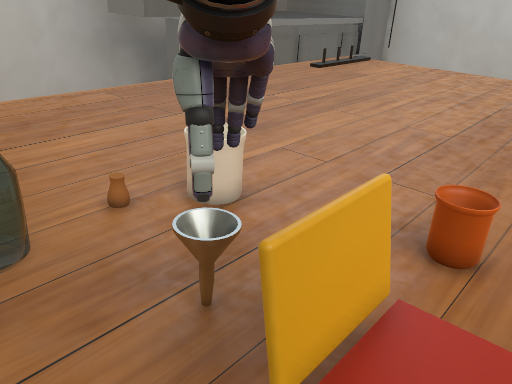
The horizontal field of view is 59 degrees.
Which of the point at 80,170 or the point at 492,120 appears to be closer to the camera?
the point at 80,170

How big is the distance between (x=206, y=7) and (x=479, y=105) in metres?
1.65

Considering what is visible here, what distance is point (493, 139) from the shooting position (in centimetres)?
125.7

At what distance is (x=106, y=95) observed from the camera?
148.8 centimetres

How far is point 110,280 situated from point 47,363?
142mm

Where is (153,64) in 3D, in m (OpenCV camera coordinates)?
(-1.033, -1.285, 4.526)

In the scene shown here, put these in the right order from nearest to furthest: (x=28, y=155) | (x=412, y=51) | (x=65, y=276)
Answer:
(x=65, y=276) < (x=28, y=155) < (x=412, y=51)

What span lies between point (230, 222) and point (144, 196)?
337mm

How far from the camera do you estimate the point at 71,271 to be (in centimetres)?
58.5

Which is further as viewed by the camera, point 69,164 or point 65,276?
point 69,164

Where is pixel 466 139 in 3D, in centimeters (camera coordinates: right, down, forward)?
(58.3, -14.5, 124.2)

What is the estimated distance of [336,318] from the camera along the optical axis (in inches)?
15.40

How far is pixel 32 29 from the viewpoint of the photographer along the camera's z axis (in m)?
3.56

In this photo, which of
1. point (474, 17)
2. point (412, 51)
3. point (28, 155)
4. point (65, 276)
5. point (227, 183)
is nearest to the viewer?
point (65, 276)

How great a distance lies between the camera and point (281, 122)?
1.30 meters

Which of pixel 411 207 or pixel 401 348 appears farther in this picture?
pixel 411 207

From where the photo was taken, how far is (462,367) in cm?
39.4

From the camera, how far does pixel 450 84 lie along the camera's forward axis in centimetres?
204.1

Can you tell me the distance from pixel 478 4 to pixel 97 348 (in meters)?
4.71

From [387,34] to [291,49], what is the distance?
64.46 inches

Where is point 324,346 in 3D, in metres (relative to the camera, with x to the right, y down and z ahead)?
(0.058, 0.131, 0.382)

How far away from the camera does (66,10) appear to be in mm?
3711

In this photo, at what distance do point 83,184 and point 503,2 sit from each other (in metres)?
4.42
